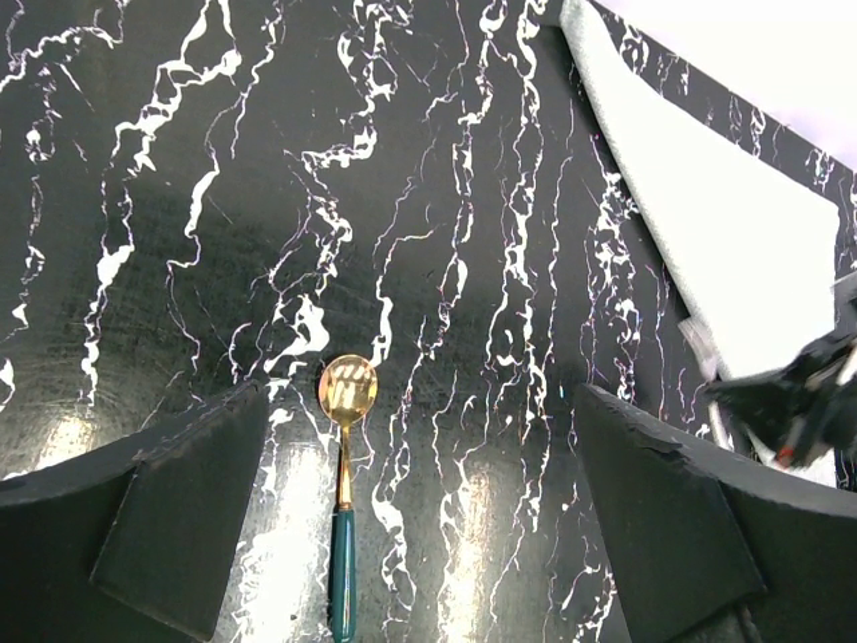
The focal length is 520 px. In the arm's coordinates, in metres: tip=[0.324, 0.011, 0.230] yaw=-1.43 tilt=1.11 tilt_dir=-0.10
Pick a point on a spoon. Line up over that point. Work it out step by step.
Spoon: at (350, 381)
Where the gripper would land: (279, 411)
Gap right in the image ~ 0.040 m
Gap up in the image ~ 0.022 m
Image right, in the arm's axes = (cos(yaw), sin(yaw)) = (cos(-1.43), sin(-1.43)) = (0.140, -0.990)
Image up, in the arm's axes = (-sin(yaw), cos(yaw)) = (0.990, 0.140)
Move = gap right * image right + gap up * image up = 0.040 * (0.140, -0.990) + 0.022 * (0.990, 0.140) = (0.027, -0.037) m
Target = tip + move = (0.324, 0.011) + (0.027, -0.037) = (0.351, -0.026) m
Length of the move = sqrt(0.027**2 + (-0.037)**2) = 0.046 m
Lined up already (within 0.02 m)? 0.046 >= 0.02, so no
